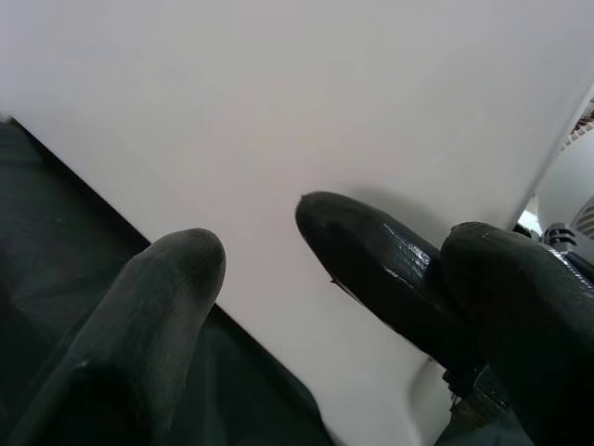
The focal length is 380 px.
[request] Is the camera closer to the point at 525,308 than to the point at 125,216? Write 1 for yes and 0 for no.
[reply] 1
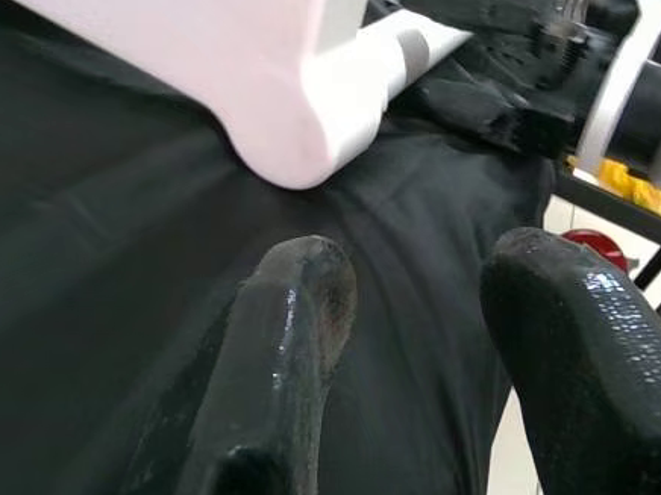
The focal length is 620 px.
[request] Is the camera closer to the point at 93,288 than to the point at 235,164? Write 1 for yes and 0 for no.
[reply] 1
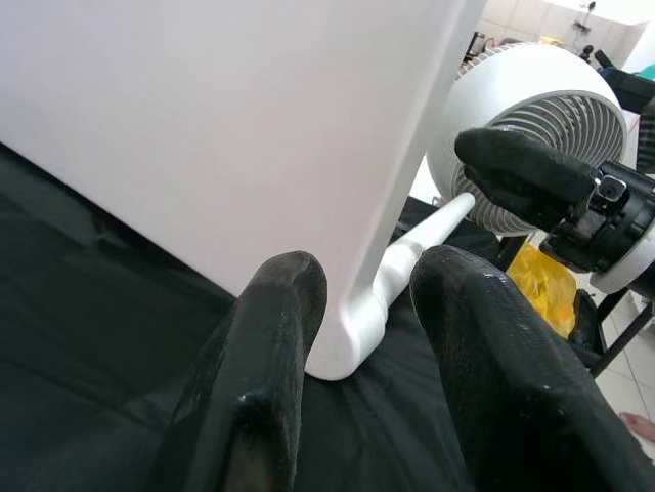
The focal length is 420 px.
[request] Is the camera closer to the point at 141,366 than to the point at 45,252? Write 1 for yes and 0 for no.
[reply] 1
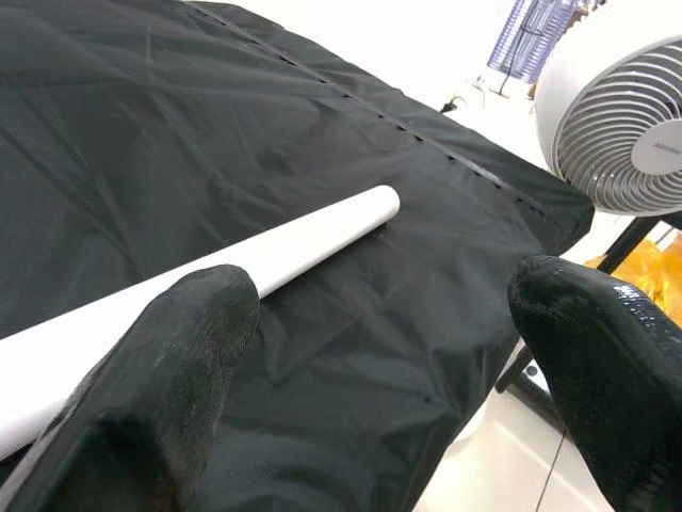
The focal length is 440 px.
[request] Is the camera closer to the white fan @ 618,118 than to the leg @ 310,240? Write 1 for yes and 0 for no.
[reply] 0
